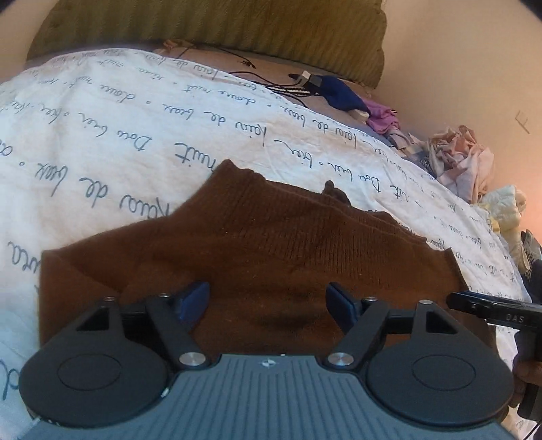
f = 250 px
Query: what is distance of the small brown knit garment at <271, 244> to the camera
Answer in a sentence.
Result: It's about 18.1 cm away.
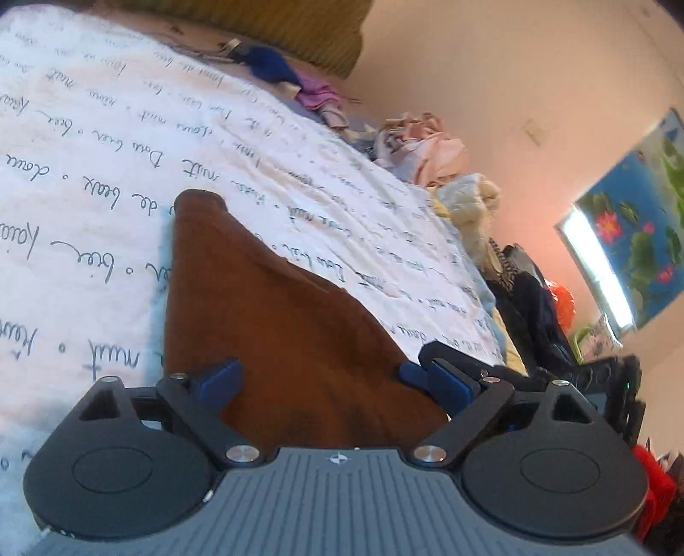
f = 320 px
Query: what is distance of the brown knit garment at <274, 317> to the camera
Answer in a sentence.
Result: It's about 21.9 cm away.
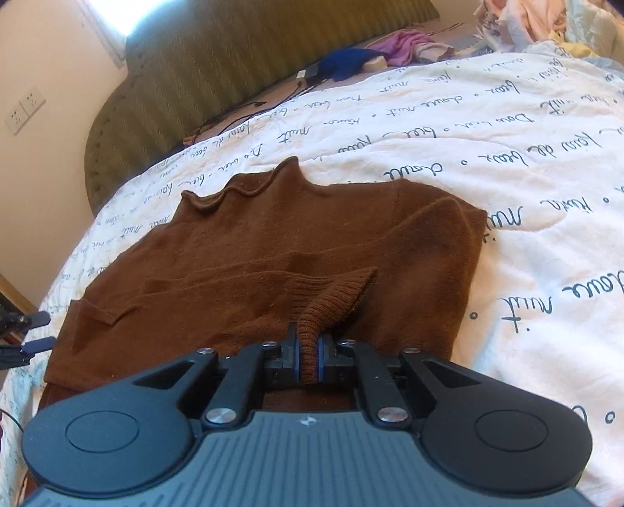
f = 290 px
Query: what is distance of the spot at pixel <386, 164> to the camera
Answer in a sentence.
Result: It's about 23.6 cm away.
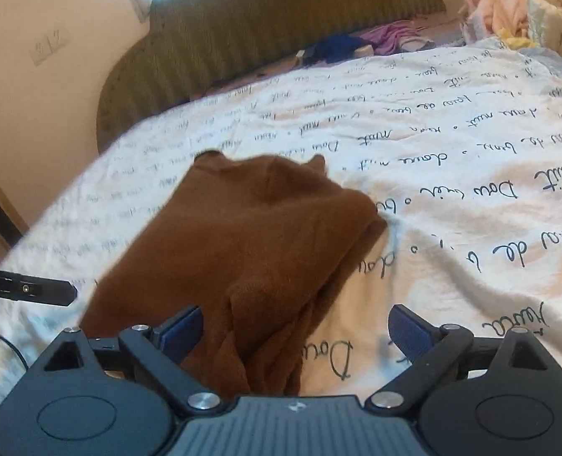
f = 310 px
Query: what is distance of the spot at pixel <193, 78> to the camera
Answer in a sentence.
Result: It's about 112.0 cm away.
